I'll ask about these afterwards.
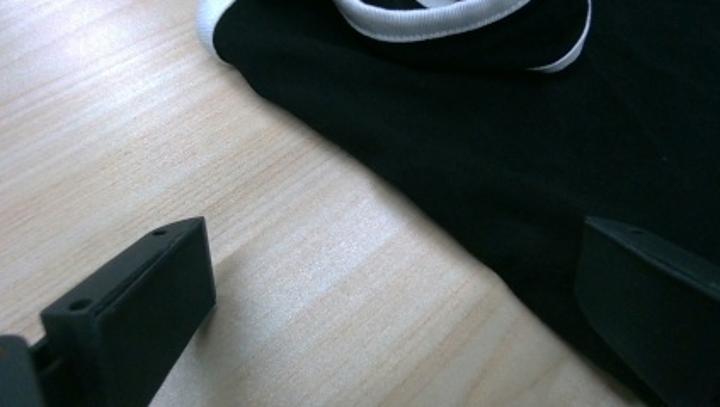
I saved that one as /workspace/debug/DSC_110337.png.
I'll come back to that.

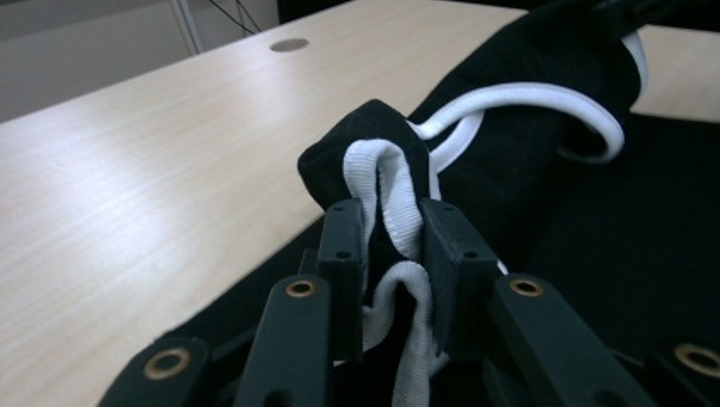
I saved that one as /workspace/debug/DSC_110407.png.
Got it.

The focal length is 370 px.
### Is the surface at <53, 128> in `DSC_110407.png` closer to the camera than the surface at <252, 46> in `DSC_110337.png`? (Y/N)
N

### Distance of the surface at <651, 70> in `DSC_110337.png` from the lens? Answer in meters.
roughly 0.137 m

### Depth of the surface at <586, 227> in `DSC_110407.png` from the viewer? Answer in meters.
roughly 0.197 m

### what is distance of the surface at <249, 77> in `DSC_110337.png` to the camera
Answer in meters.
roughly 0.132 m

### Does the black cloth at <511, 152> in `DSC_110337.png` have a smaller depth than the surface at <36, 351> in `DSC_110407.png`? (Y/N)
Y

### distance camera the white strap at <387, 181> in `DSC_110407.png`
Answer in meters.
roughly 0.108 m

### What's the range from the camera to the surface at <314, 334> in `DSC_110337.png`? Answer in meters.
roughly 0.096 m

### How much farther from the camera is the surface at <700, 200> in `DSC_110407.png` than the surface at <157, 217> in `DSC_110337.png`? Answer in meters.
0.098 m

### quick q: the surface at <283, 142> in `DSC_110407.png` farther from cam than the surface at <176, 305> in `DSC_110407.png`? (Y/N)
Y

